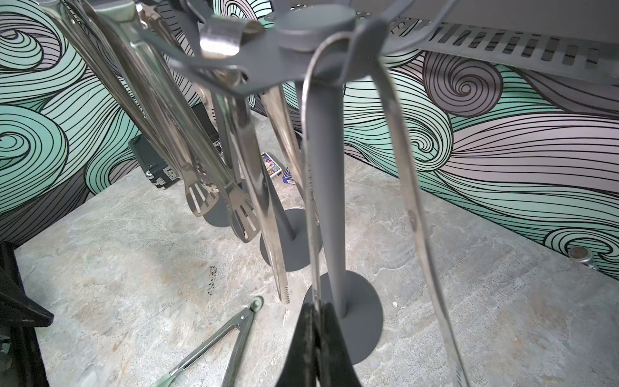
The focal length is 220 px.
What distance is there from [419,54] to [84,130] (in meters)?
0.858

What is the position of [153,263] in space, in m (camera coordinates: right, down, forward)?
(-0.356, 0.148, 0.477)

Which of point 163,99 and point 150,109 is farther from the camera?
point 150,109

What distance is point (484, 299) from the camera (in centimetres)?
38.3

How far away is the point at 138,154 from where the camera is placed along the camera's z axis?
61.8 centimetres

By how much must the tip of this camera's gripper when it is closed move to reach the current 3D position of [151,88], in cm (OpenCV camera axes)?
(-14.8, -13.7, 10.0)

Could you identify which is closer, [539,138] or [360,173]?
[539,138]

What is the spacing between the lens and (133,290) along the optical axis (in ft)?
1.463

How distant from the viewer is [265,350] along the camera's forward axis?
36.6cm

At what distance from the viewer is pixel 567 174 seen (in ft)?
1.108

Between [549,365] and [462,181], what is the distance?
0.984ft

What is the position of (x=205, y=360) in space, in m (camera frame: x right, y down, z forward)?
(-0.185, 0.265, 0.365)

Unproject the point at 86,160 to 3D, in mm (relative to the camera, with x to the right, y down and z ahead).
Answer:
(-668, -84, 633)

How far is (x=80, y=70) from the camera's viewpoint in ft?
1.826

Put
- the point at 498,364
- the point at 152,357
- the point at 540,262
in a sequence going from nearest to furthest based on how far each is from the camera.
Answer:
the point at 498,364, the point at 152,357, the point at 540,262

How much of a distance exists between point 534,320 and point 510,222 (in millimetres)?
165

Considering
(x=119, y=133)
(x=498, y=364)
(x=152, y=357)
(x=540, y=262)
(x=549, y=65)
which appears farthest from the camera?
(x=119, y=133)

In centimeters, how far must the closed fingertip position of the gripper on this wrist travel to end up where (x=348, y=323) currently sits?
33.3

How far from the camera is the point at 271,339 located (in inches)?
14.79

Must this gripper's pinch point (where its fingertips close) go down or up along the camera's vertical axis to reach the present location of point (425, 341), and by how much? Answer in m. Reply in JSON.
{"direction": "down", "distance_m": 0.178}

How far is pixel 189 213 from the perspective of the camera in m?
0.550

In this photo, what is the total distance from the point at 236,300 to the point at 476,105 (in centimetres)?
54.0

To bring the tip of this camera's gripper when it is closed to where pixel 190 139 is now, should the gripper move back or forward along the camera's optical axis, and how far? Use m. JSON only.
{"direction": "forward", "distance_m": 0.115}

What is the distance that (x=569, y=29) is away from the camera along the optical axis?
0.512ft

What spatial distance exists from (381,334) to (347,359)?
365 mm

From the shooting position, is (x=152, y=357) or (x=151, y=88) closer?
(x=151, y=88)

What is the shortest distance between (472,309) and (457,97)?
344mm
